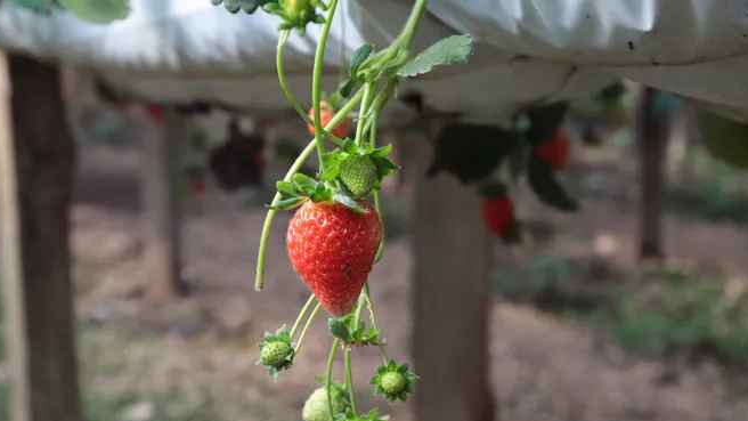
- more distant: the ripe red strawberry at (334, 251) or the wooden post at (448, 332): The wooden post.
- estimated depth of point (331, 289): 20.0 inches.
- true distance the strawberry calyx at (357, 168) to the wooden post at (448, 332): 43.7 inches.
- point (32, 184) to the strawberry calyx at (357, 168) depth separation: 29.5 inches.
